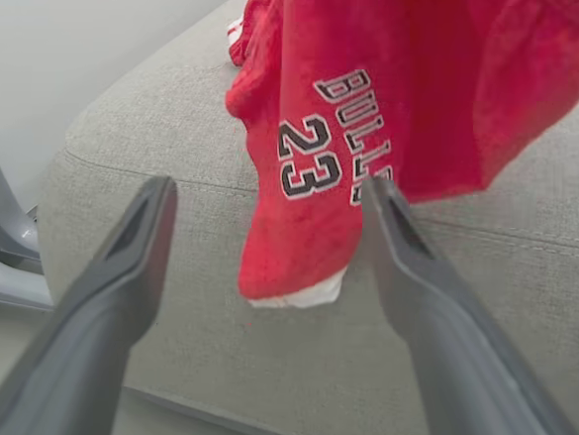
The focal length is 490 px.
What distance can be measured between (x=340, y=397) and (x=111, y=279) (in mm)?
304

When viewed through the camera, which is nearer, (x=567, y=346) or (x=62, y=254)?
(x=567, y=346)

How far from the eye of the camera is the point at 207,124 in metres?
0.348

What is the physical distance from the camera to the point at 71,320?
7.3cm

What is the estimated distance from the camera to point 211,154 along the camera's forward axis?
332 millimetres

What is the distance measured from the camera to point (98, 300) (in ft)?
0.251

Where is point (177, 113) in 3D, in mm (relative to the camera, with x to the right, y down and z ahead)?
(-85, -79, 362)

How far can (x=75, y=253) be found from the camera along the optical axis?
37.2 cm

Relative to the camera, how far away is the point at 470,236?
27.7cm

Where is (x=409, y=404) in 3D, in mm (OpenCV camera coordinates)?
(78, 121, 334)

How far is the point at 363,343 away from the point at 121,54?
2.436 feet

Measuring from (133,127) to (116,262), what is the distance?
0.997 feet

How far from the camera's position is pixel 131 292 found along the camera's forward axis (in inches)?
3.21

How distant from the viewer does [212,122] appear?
348 millimetres

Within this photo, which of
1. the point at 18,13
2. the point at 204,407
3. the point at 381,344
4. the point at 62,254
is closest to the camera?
the point at 381,344

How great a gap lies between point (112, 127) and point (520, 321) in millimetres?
308

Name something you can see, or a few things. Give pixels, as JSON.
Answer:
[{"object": "red basketball shorts", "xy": [422, 14]}]

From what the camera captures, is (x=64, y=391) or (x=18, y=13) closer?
(x=64, y=391)
